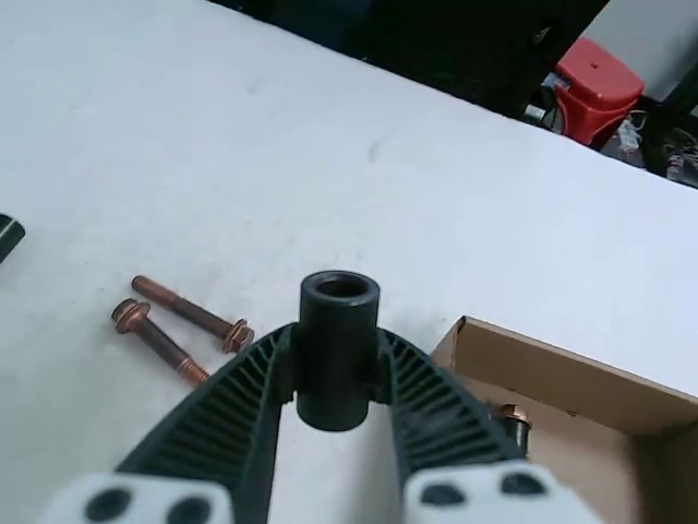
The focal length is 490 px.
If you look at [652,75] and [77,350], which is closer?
[77,350]

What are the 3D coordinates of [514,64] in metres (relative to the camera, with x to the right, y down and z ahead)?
(0.240, -0.304, 0.761)

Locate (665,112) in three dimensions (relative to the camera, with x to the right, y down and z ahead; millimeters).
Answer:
(1351, -656, 2169)

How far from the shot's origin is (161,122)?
1.333 feet

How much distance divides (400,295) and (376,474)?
0.138 meters

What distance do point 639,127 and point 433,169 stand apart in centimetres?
206.8

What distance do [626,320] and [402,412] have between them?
39.5cm

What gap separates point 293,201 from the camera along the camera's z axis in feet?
1.318

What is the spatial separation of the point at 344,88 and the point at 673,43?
2116 mm

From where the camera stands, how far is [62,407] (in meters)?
0.256

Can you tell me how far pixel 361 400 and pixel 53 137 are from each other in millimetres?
344

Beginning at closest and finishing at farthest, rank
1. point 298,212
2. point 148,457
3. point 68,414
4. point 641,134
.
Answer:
point 148,457
point 68,414
point 298,212
point 641,134

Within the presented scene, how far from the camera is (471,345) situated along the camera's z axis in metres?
0.319

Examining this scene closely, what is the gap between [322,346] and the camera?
0.127m

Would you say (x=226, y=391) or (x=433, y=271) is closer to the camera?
(x=226, y=391)

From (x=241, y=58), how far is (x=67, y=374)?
0.343 m

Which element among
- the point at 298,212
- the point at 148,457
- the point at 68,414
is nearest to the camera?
the point at 148,457

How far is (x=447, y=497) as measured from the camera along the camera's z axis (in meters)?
0.076

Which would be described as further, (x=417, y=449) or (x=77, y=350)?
(x=77, y=350)

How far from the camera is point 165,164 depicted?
38.3cm

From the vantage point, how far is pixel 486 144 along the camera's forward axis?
20.42 inches

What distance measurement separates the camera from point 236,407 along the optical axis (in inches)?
3.97

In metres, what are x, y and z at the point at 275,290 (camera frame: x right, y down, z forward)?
(-0.058, 0.020, 0.343)
